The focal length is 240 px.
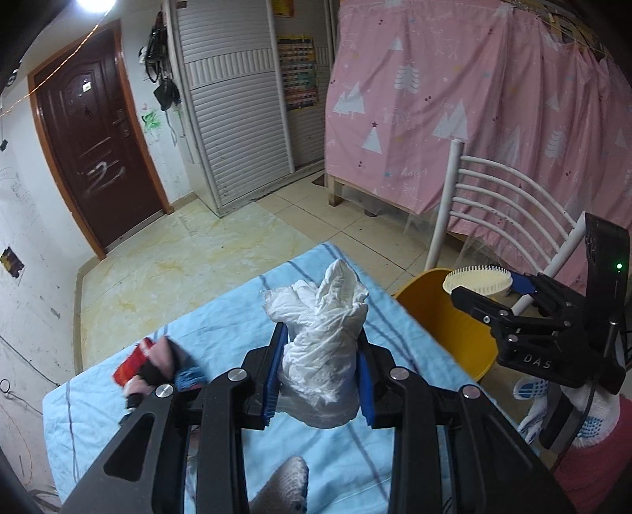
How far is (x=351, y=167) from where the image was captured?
4.586 feet

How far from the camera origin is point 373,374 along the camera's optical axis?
0.079 m

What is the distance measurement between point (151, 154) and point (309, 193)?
4.808ft

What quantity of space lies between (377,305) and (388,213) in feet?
4.574

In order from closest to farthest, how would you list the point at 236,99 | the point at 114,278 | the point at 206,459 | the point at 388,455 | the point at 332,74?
the point at 206,459 < the point at 388,455 < the point at 332,74 < the point at 236,99 < the point at 114,278

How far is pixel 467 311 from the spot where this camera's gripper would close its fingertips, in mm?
124

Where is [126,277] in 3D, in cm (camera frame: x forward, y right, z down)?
(143.2, -145.5, 6.0)

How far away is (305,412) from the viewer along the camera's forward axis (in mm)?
95

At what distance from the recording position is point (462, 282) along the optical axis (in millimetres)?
189

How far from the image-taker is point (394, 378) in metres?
0.074

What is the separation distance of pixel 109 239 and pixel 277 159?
1762 millimetres

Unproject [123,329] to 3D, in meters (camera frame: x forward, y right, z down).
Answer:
(1.125, -1.212, 0.376)

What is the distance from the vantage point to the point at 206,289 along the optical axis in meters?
1.309

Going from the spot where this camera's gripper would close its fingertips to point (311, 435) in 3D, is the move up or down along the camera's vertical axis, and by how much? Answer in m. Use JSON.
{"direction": "down", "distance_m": 0.110}

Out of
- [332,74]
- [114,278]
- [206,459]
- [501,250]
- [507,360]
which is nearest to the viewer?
[206,459]

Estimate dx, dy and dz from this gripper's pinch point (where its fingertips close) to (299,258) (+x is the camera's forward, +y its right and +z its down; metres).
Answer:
(0.194, -0.023, -0.049)

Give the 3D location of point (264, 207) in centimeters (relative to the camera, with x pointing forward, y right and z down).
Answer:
(183.2, -41.2, -48.9)

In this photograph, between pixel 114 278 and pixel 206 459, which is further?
pixel 114 278

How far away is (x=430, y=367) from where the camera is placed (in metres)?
0.210

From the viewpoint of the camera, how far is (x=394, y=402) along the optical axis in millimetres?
68

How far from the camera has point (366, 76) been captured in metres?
1.007

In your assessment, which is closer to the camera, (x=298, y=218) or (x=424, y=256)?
(x=424, y=256)

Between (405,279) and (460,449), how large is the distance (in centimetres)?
128.6

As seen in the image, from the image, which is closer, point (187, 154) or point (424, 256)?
point (424, 256)

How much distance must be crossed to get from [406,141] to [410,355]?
1203 mm

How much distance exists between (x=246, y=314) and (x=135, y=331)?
53.52 inches

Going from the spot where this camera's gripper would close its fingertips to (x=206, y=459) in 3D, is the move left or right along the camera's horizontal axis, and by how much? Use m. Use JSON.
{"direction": "left", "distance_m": 0.026}
